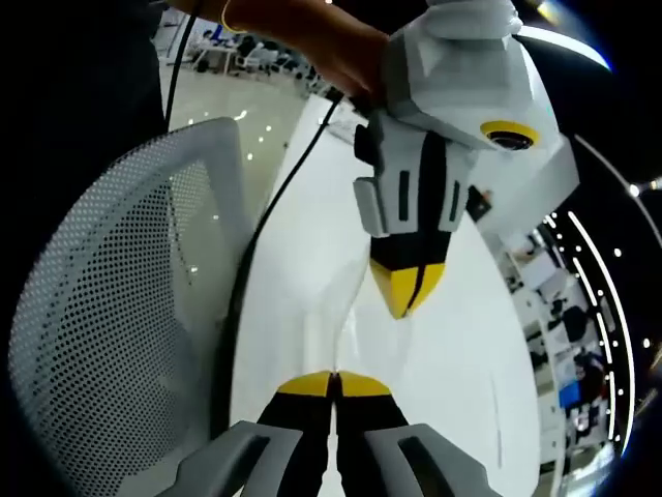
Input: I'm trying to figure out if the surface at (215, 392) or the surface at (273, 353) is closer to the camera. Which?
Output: The surface at (215, 392) is closer.
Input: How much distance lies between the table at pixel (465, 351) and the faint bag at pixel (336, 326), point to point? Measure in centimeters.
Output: Best guess: 33.0 cm.
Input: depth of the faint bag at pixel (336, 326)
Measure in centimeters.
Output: I'd estimate 27.0 cm.
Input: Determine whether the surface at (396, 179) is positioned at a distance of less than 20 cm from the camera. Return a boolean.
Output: true
